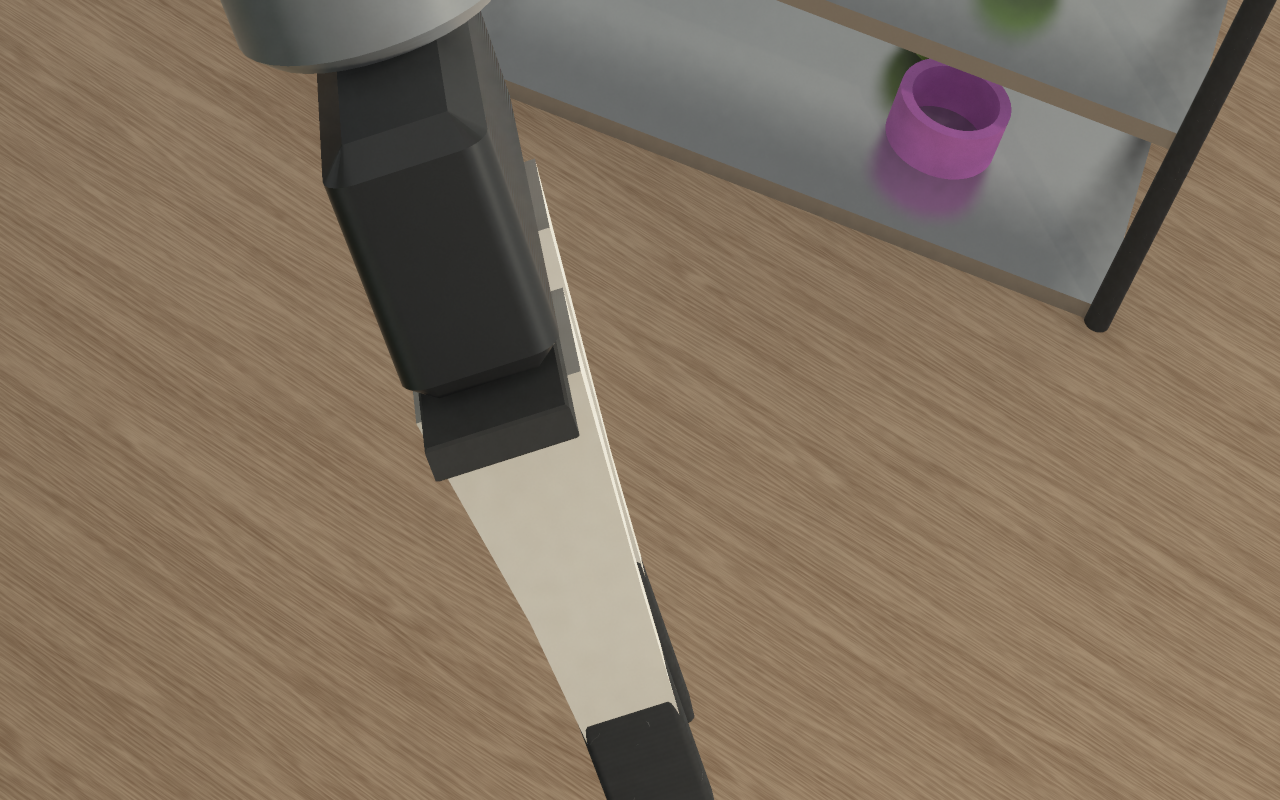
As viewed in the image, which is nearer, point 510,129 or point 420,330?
point 420,330

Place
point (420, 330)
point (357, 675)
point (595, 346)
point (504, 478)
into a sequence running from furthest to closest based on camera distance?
1. point (595, 346)
2. point (357, 675)
3. point (504, 478)
4. point (420, 330)

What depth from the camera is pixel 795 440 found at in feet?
7.043

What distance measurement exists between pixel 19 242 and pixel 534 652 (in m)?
0.512

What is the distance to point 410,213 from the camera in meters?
0.402

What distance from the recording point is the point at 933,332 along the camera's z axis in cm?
224.9

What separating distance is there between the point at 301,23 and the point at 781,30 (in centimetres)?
202.1

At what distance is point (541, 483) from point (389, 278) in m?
0.054

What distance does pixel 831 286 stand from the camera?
225.8 centimetres

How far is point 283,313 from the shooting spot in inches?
83.51

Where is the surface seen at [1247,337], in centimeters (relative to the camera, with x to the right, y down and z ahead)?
(50.3, -5.2, 231.9)

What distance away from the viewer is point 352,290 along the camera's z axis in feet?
7.053

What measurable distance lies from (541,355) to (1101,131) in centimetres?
205.4

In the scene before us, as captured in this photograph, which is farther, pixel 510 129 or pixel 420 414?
pixel 510 129

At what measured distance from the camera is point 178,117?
2.227 meters

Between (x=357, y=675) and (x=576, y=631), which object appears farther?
(x=357, y=675)

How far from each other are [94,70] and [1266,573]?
100.5cm

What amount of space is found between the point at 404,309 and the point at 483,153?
0.027 metres

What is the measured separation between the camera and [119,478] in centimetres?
199.3

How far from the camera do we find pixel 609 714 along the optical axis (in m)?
0.485

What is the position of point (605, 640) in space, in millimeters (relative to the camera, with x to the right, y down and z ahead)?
(-6, 41, 475)

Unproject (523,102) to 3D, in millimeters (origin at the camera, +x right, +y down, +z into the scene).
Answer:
(-96, -246, 2317)

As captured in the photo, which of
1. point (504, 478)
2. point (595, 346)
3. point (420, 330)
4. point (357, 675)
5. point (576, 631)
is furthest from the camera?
point (595, 346)
